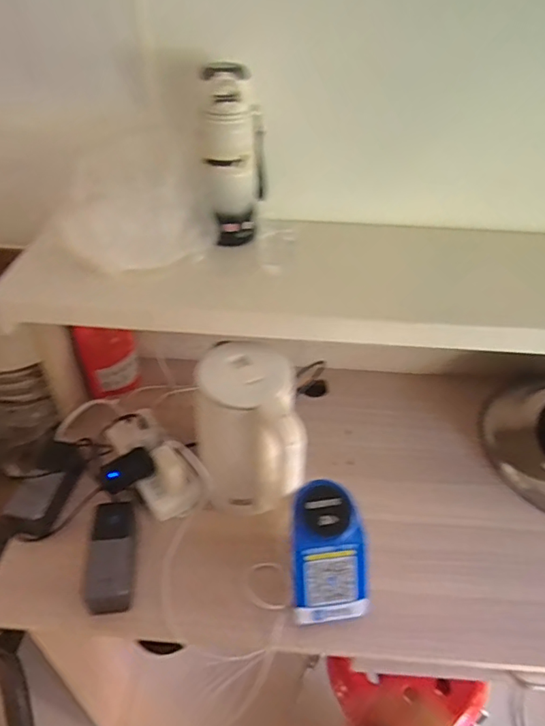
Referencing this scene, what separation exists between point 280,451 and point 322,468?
23.6cm

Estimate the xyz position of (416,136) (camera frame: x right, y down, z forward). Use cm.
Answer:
(30.1, -47.4, 106.2)

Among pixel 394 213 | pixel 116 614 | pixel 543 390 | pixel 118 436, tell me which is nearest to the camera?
pixel 116 614

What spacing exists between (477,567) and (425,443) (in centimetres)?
21.5

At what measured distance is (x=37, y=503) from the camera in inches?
27.05

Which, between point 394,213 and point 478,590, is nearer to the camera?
point 478,590

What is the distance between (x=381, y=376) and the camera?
96.1 centimetres

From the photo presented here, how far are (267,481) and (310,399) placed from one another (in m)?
0.278

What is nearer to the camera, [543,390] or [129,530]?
[129,530]

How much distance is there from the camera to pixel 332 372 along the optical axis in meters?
0.970

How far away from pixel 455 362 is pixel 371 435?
0.211 m

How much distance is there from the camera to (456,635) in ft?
2.100

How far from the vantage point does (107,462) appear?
0.775 metres

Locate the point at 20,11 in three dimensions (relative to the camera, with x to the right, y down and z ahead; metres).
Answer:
(-0.337, -0.469, 0.677)

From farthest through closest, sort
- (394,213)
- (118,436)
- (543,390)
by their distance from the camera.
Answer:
(394,213), (543,390), (118,436)

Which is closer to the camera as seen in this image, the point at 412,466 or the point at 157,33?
the point at 157,33

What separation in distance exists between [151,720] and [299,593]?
85.0 centimetres

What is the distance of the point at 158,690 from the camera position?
47.47 inches

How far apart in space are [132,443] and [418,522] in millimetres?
448

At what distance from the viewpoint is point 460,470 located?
83.1 cm

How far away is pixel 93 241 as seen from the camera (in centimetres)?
66.3

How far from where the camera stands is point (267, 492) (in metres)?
0.683

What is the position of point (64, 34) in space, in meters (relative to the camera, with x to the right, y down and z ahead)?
(-0.279, -0.440, 0.680)
